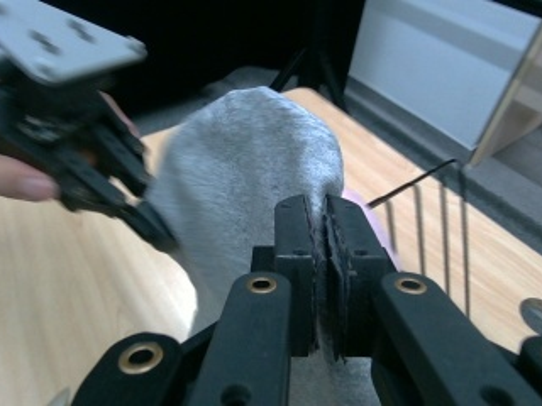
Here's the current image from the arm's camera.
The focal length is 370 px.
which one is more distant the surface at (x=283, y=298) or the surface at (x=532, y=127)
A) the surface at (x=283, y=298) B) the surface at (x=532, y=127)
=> B
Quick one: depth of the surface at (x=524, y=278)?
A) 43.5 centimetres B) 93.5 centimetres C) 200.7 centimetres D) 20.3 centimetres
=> A
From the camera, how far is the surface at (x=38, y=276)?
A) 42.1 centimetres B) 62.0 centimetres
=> A
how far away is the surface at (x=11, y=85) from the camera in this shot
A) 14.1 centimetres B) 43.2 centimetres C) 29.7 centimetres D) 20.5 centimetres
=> D
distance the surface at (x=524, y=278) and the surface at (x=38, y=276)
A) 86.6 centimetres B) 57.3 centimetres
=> B
